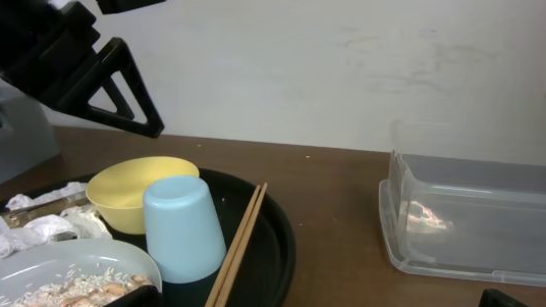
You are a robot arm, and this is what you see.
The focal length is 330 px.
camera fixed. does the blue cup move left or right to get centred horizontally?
right
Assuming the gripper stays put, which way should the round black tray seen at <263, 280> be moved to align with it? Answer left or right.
right
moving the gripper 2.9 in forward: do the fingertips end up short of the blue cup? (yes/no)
yes
